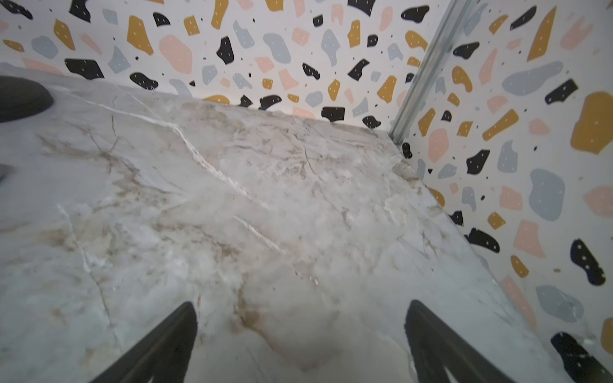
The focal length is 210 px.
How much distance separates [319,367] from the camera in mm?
158

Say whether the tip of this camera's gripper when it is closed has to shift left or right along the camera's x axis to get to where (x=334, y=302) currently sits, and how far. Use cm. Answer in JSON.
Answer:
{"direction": "right", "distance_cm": 2.9}

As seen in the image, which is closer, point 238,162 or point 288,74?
point 238,162

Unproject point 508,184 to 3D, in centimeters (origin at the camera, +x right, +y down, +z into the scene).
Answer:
(28.5, -0.6, 29.7)

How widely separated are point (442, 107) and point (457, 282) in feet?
1.036

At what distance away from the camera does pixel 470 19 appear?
0.373 meters

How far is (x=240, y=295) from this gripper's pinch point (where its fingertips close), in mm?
108

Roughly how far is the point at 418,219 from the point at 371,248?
0.106 m

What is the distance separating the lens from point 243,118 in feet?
1.391

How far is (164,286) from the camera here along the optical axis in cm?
17.6

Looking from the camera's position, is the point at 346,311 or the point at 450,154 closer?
the point at 346,311

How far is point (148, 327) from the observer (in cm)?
15.4

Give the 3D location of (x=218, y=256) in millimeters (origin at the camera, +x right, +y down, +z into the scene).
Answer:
(-80, 59, 204)

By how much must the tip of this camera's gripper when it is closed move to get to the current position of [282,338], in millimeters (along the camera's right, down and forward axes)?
(-15, 57, 72)

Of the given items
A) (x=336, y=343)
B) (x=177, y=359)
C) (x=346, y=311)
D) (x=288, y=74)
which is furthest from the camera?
(x=288, y=74)

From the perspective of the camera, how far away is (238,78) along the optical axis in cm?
44.1

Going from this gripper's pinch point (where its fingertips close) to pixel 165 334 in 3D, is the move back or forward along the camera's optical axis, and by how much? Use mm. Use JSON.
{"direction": "back", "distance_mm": 20}

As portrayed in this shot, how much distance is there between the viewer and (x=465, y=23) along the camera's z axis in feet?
1.255

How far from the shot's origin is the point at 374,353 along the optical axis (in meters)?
0.171

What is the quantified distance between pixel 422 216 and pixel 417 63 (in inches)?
12.73

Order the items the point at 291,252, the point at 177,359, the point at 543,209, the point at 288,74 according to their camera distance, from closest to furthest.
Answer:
1. the point at 177,359
2. the point at 291,252
3. the point at 543,209
4. the point at 288,74

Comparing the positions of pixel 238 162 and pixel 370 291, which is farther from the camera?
pixel 238 162

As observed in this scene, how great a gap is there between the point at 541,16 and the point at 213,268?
0.489 m

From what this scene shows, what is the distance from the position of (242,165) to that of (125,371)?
0.271m

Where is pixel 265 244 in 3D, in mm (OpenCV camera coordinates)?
(-39, 54, 225)

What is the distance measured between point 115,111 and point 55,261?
0.870 feet

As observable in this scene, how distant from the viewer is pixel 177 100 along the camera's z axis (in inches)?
16.75
